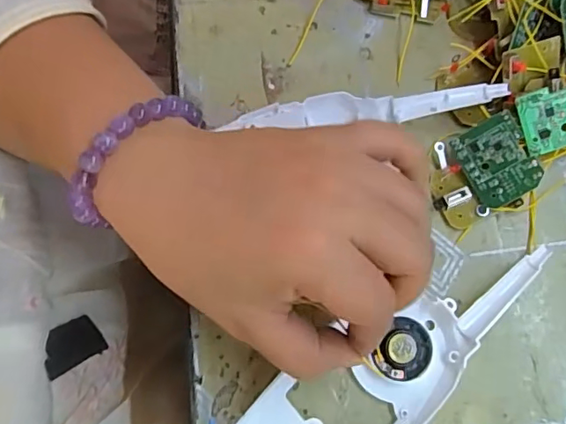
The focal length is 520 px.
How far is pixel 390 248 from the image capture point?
0.599 ft

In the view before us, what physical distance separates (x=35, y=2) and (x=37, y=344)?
0.152m

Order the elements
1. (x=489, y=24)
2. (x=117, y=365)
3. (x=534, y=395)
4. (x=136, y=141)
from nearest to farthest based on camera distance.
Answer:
1. (x=136, y=141)
2. (x=534, y=395)
3. (x=489, y=24)
4. (x=117, y=365)

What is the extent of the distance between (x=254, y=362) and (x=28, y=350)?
0.330ft

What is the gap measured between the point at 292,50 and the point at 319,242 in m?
0.163

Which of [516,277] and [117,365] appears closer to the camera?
[516,277]

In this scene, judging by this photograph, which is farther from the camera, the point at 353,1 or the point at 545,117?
the point at 353,1

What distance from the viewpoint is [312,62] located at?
294mm

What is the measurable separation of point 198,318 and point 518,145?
0.585ft

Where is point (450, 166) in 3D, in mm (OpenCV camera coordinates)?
(87, -24, 265)

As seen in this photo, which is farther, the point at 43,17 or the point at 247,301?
the point at 43,17

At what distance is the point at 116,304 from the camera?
316mm

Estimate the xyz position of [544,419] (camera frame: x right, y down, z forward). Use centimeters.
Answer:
(12.1, 9.6, 23.2)

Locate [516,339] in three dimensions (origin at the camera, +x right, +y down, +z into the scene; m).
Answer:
(0.113, 0.062, 0.243)

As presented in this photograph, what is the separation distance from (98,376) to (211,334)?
3.53 inches

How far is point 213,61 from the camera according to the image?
294mm

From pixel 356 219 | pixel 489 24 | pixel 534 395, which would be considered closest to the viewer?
pixel 356 219

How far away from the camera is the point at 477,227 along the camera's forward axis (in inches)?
10.20

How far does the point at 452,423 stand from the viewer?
235mm

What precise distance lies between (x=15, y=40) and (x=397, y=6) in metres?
0.194

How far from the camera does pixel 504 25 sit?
272 millimetres

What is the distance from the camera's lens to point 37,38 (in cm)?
24.2

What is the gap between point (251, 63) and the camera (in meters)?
0.294
